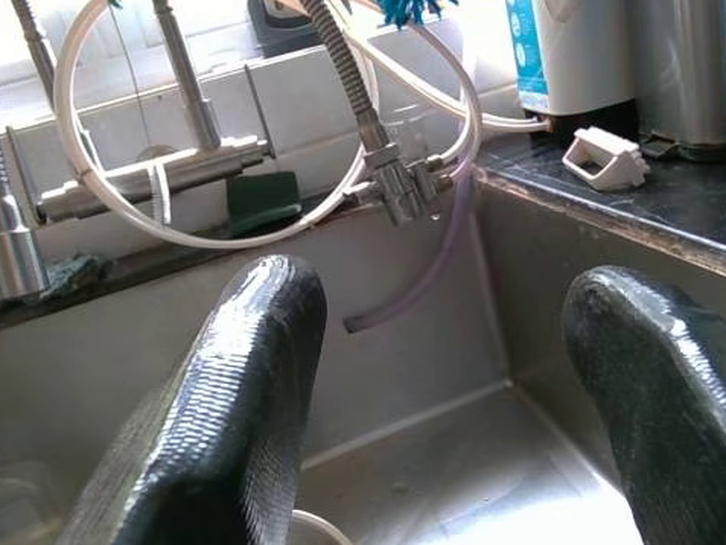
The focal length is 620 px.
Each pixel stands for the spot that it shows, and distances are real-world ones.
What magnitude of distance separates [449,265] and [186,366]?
1.664 ft

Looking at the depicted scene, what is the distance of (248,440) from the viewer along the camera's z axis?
62 mm

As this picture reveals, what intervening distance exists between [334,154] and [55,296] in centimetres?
25.8

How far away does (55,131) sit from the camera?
49.1cm

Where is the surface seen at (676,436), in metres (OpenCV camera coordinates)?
(0.036, 0.019, 0.067)

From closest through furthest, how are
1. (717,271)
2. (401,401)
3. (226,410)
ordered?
1. (226,410)
2. (717,271)
3. (401,401)

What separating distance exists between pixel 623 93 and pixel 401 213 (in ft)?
0.682

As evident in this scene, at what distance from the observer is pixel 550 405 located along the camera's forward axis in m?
0.520

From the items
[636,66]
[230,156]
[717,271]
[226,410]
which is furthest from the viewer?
[230,156]

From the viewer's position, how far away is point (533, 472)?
1.676 feet

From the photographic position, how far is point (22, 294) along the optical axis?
317 millimetres

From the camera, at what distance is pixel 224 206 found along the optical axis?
1.786 feet

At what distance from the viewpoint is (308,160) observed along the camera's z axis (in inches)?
21.94

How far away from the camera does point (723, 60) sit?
35.1 centimetres

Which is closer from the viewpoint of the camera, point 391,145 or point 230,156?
point 391,145

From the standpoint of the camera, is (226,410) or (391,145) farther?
(391,145)

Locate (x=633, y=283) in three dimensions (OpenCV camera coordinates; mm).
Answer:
(41, 2, 90)

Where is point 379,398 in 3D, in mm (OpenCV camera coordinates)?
(17, 120, 591)

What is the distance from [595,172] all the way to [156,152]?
35.5cm

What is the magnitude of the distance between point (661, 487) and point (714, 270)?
23.6 centimetres

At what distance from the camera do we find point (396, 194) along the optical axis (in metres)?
0.400

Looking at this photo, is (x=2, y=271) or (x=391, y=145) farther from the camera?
(x=391, y=145)

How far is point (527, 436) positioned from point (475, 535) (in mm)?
117
